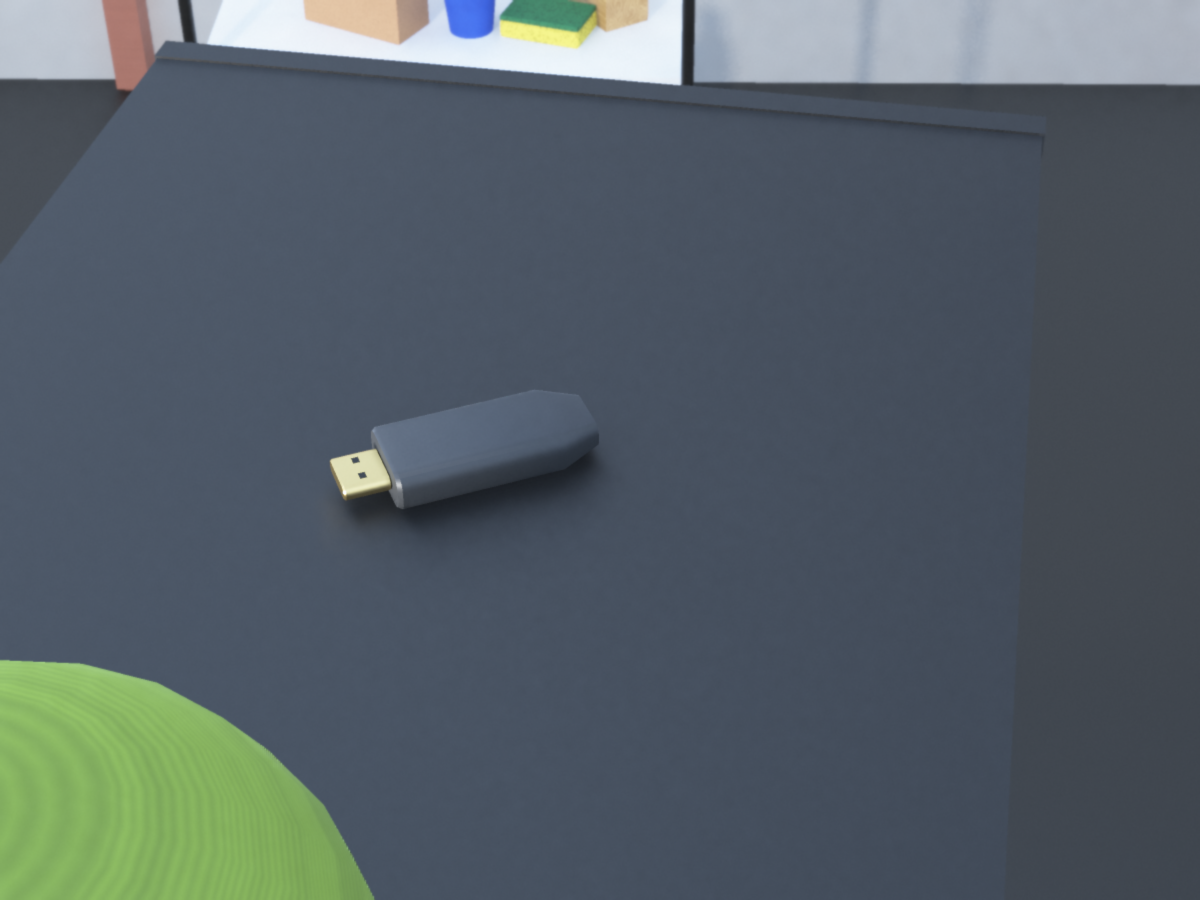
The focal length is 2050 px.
From this vantage point, how far off is the plug at (469, 448)? Round it.
=> 0.29 m
The spot at pixel (513, 824) is how far from the camera? Round it.
=> 0.24 m
Estimate the true distance between the spot at pixel (1106, 198) and the plug at (469, 448). Round it.
=> 2.72 m
is the spot at pixel (583, 603) closer than 0.19 m to the camera
=> no
Could you estimate how far the spot at pixel (1106, 198) is from the camera? Round it.
=> 2.89 m
From the camera's point of view, is the spot at pixel (398, 428) more than 0.2 m away?
=> yes
The spot at pixel (839, 752) or the spot at pixel (511, 13): which one is farther away from the camera?
=> the spot at pixel (511, 13)
